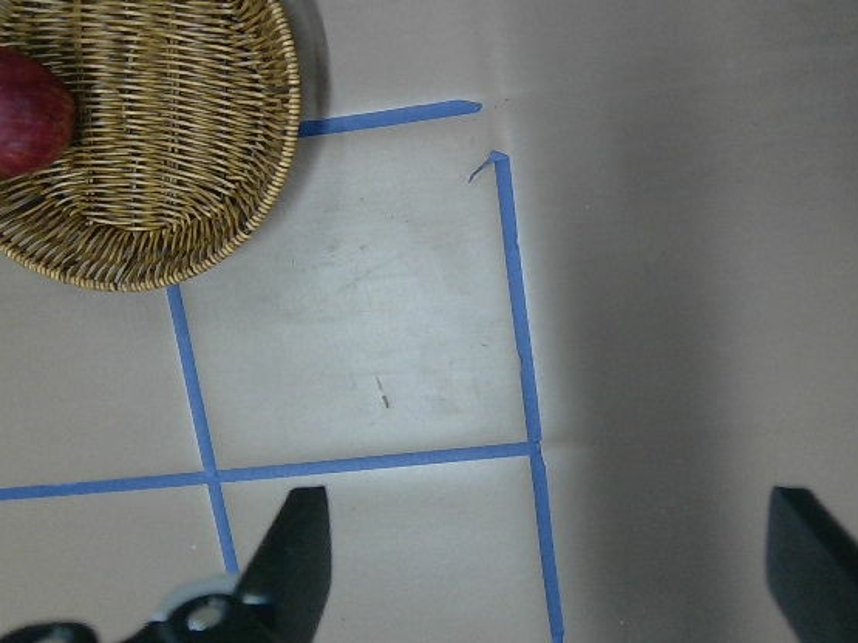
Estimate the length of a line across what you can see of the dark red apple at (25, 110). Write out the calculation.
Physical size ≈ 7.0 cm
Opposite edges: (25, 56), (25, 172)
Size in the image = 172 − 56 = 116 px
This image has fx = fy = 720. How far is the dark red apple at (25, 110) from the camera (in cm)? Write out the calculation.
Depth = focal length × physical size / size in the image = 720 × 7.0 / 116 = 43.4 cm
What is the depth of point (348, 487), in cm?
52.5
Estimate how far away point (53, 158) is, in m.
0.447
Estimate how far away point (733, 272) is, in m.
0.474
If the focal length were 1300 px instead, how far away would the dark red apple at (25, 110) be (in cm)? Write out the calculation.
Depth = focal length × physical size / size in the image = 1300 × 7.0 / 116 = 78.4 cm
